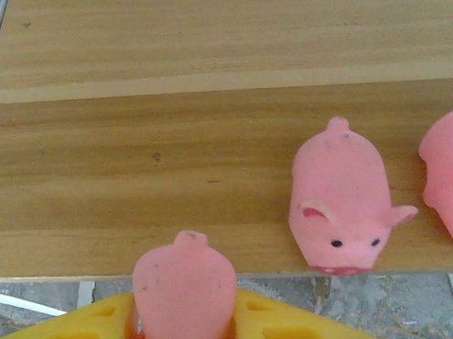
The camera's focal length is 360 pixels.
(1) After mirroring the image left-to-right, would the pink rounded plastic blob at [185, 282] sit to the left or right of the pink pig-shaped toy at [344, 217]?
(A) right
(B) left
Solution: (A)
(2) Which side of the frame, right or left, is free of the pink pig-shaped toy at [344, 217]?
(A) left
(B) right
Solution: (A)
